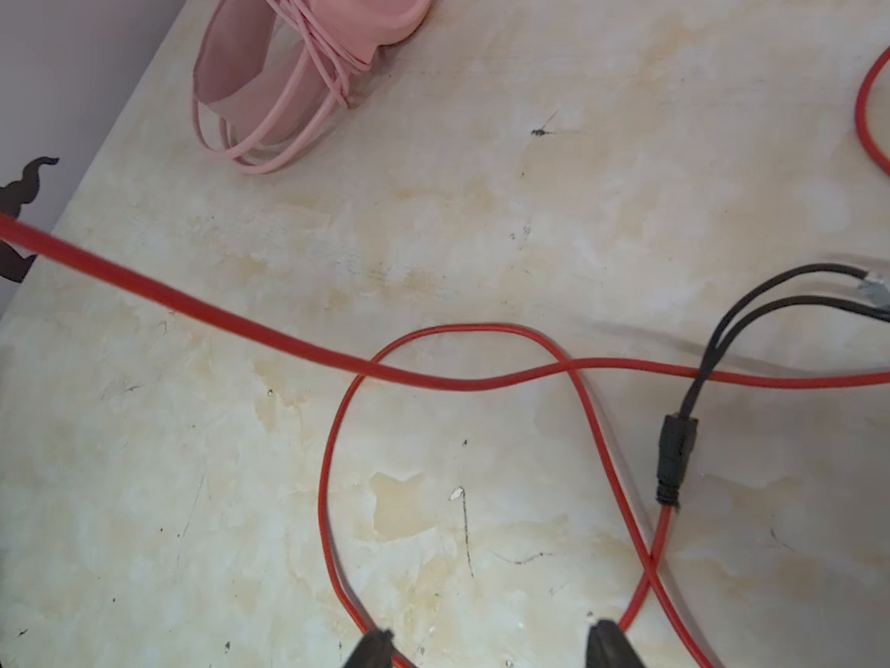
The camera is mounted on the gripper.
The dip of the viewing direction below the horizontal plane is 51°.
